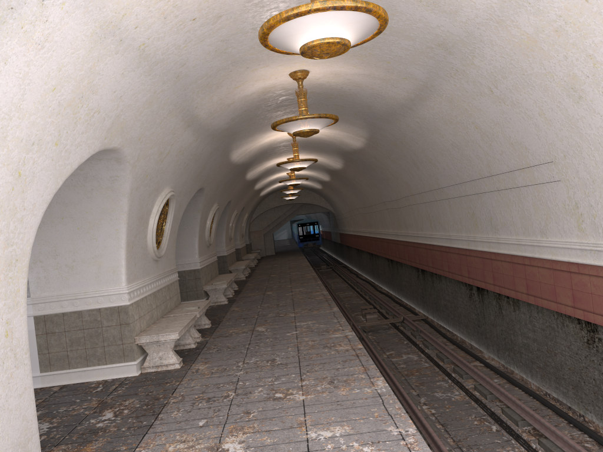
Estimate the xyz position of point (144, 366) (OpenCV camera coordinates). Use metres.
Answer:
(-2.17, 1.95, 7.22)

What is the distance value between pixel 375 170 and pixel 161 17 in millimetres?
10629

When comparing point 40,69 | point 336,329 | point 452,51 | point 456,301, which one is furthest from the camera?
point 456,301

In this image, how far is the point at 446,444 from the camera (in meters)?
6.25

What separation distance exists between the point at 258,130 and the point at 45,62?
7.58 metres

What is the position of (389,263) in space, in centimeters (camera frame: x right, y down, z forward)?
(304, 131, 1806)

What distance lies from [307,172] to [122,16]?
1838 centimetres

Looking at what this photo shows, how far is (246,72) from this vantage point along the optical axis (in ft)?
22.9

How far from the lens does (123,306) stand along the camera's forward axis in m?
7.13

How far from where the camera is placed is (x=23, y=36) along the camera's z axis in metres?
3.23

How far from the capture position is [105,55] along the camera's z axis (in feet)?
13.8

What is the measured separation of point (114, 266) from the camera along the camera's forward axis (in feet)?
23.4

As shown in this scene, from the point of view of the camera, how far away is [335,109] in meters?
10.1

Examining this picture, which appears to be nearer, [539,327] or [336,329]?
[539,327]

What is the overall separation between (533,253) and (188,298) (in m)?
8.61

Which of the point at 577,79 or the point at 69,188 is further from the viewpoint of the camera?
the point at 69,188

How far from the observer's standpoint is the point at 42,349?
23.3ft

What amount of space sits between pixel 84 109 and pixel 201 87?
2271 mm

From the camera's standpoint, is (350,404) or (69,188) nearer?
(350,404)

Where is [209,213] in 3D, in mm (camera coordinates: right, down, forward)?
(-2502, -346, 14270)

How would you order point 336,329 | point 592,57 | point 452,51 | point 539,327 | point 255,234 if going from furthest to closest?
point 255,234, point 336,329, point 539,327, point 452,51, point 592,57

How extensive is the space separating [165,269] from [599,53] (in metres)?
7.50

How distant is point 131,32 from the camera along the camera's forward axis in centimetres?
424
